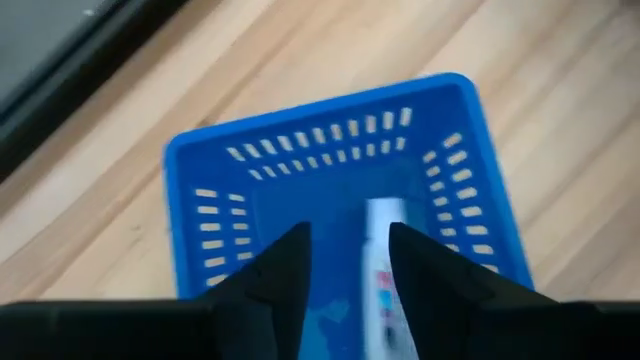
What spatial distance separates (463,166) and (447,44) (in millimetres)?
88

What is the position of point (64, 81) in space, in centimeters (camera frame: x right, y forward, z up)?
(-13.8, 17.1, 5.4)

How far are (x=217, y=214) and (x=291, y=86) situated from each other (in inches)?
3.18

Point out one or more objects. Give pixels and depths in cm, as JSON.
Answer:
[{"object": "blue basket", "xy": [215, 214], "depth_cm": 13.4}, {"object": "white toothpaste tube", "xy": [383, 286], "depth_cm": 13.8}]

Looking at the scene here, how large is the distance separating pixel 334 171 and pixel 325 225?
0.03 meters

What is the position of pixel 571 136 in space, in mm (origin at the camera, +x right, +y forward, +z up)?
(122, 157, 23)

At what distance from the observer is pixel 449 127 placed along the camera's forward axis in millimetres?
118

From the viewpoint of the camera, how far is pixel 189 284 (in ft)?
0.36

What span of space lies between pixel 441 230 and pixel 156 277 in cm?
14.4

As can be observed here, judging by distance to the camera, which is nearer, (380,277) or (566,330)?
(566,330)

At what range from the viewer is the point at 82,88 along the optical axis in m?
0.18

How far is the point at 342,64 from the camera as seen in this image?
0.17 metres

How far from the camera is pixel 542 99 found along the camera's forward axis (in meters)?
0.16

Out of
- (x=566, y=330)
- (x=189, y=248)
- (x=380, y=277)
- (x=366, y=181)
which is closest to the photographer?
(x=566, y=330)

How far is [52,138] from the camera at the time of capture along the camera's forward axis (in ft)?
0.61

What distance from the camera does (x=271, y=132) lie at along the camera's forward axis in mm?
123

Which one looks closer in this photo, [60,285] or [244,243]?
[244,243]

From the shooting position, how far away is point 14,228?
0.18 m
